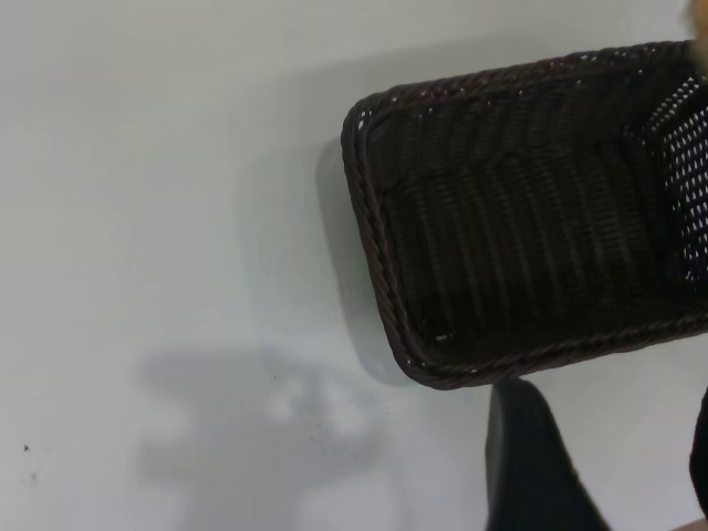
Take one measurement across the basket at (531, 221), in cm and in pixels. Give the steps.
Real span ~ 19.5 cm
Edge pixels: (514, 65), (570, 363)
Span in the image = sqrt((570 - 514)**2 + (363 - 65)**2) = 303 px
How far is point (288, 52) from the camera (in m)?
0.543
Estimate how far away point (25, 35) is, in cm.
51.3
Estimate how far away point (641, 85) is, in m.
0.481
